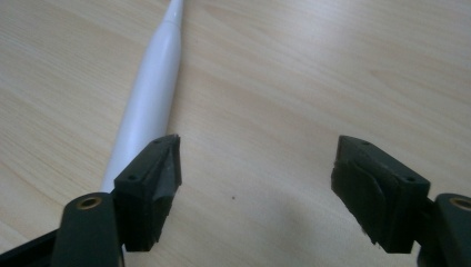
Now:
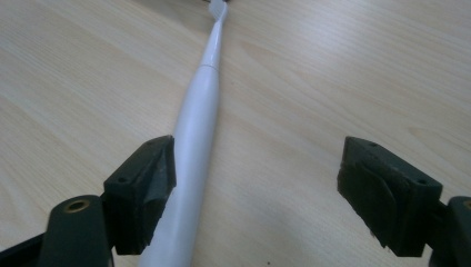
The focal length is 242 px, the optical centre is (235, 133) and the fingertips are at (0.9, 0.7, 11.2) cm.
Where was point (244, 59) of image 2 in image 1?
[208, 20]
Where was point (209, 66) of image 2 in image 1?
[171, 22]
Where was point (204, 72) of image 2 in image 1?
[166, 29]
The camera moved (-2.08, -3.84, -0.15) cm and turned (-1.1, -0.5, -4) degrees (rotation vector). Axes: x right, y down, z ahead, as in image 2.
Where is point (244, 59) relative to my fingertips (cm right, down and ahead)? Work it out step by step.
In image 1: (208, 20)
Lens distortion: small
Corrected for the turn = (208, 20) rotated by (1.1, 0.5, 4) degrees = (218, 13)
Shift in y = 13 − 59 = -46 px
Pixels from centre = 13 − 133 = -120 px
Depth = (focal length × move down − pixels from centre × move ahead) / shift = (242 × (-3.84) − (-120) × (-0.15)) / (-46) = (-929.28 − 18) / (-46) = -947.28 / (-46) = 20.6 cm
Right of the camera = (x − centre x) × depth / focal length = (244 − 235) × 20.6 / 242 = 0.8 cm
Down from the camera = (y − centre y) × depth / focal length = (59 − 133) × 20.6 / 242 = -6.3 cm
Offset = (right, down, depth) − fingertips = (0.8, -6.3, 20.6) − (0.9, 0.7, 11.2) = (-0.1, -7.0, 9.4) cm
Between the fingers? no
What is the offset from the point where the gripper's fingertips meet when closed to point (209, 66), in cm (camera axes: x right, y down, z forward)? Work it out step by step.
In image 1: (171, 22)
Lens distortion: small
Corrected for the turn = (171, 22) rotated by (1.1, 0.5, 4) degrees = (181, 12)
Shift in y = 12 − 66 = -54 px
Pixels from centre = 12 − 133 = -121 px
Depth = (focal length × move down − pixels from centre × move ahead) / shift = (242 × (-3.84) − (-121) × (-0.15)) / (-54) = (-929.28 − 18.15) / (-54) = -947.43 / (-54) = 17.5 cm
Right of the camera = (x − centre x) × depth / focal length = (209 − 235) × 17.5 / 242 = -1.9 cm
Down from the camera = (y − centre y) × depth / focal length = (66 − 133) × 17.5 / 242 = -4.8 cm
Offset = (right, down, depth) − fingertips = (-1.9, -4.8, 17.5) − (0.9, 0.7, 11.2) = (-2.8, -5.5, 6.3) cm
Between the fingers? no
